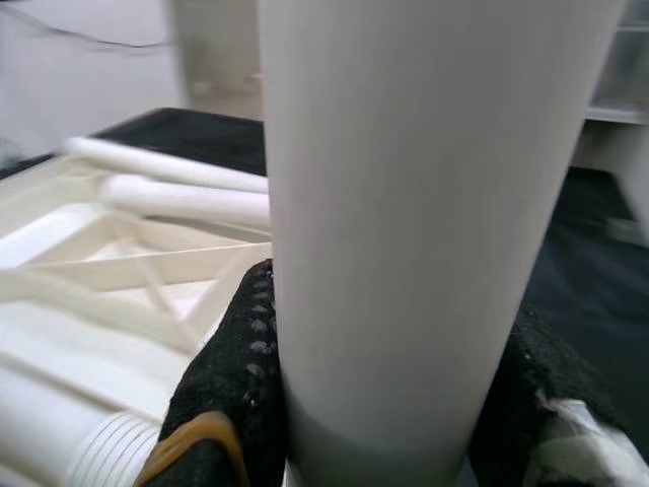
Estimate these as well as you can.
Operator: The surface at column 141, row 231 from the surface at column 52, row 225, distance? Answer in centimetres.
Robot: 11.0
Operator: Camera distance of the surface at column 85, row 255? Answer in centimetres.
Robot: 39.6
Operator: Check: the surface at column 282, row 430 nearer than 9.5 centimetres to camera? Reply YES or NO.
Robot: YES
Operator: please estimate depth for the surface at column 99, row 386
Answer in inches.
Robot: 11.0
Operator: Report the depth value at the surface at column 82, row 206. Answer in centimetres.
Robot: 47.7
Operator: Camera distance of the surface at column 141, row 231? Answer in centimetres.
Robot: 42.5
